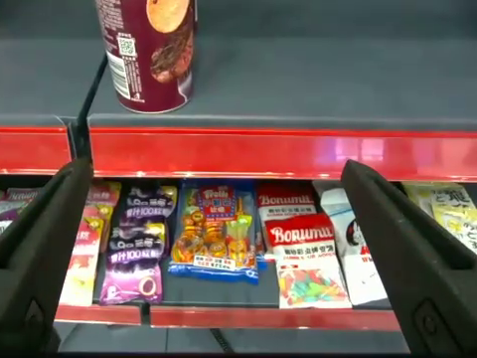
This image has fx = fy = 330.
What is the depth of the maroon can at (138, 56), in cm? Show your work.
Actual size ≈ 6.3 cm
Endpoints: (107, 56), (193, 56)
Size in the image = 193 − 107 = 86 px
Depth = focal length × actual size / size in the image = 330 × 6.3 / 86 = 24.2 cm
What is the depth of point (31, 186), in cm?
75.6
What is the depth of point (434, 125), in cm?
24.5
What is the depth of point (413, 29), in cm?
35.1
